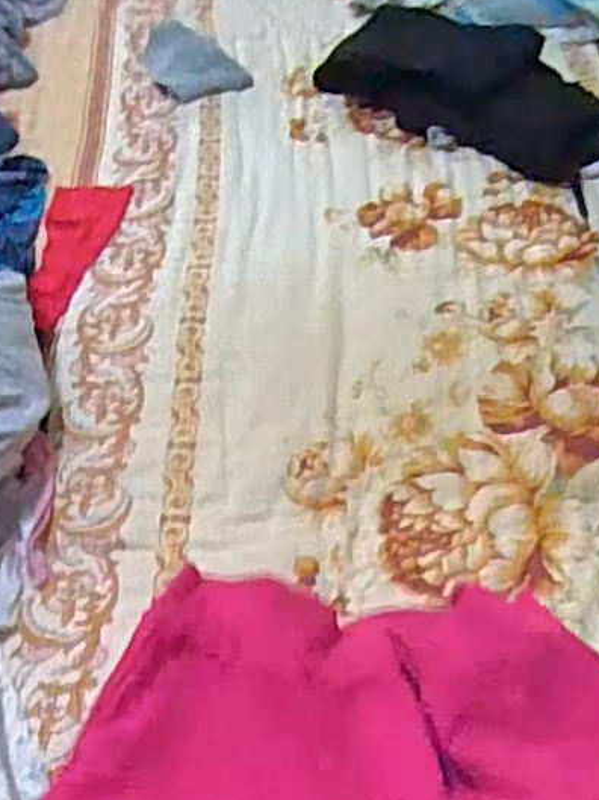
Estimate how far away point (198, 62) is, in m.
1.130
